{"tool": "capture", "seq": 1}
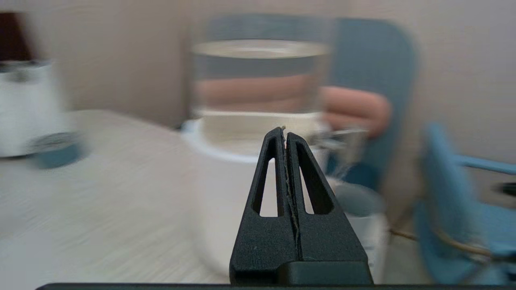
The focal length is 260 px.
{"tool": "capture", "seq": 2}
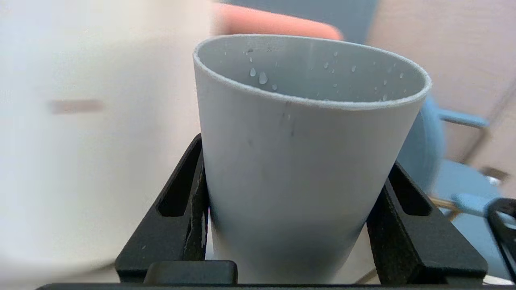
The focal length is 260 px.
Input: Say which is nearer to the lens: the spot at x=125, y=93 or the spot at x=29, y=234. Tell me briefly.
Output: Going with the spot at x=125, y=93.
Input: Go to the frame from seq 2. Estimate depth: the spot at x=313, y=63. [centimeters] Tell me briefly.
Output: It's roughly 11.7 cm from the lens.
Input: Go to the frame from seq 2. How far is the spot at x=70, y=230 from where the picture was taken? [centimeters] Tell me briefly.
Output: Close to 18.5 cm.
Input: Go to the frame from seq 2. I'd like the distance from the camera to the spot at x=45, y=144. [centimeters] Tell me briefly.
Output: It's 15.0 cm away.
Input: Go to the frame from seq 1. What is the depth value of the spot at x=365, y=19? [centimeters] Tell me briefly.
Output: Depth: 115.0 cm.
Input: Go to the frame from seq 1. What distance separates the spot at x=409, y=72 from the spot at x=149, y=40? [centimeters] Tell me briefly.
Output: Straight line: 123.3 cm.
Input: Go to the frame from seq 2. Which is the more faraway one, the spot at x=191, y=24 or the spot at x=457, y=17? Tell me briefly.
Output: Looks like the spot at x=457, y=17.
